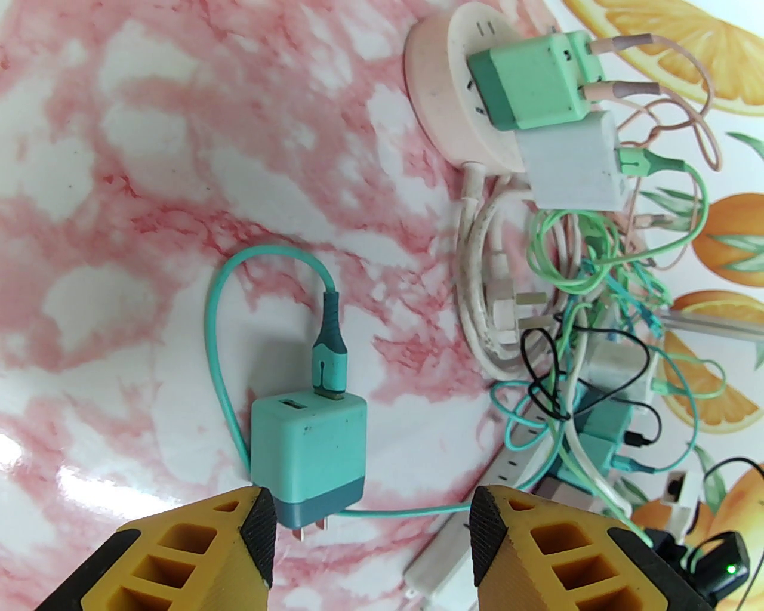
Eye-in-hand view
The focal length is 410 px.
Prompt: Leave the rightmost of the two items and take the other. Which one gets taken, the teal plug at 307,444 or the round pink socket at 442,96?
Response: the teal plug

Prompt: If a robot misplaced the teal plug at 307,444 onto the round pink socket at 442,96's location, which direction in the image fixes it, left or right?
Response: left

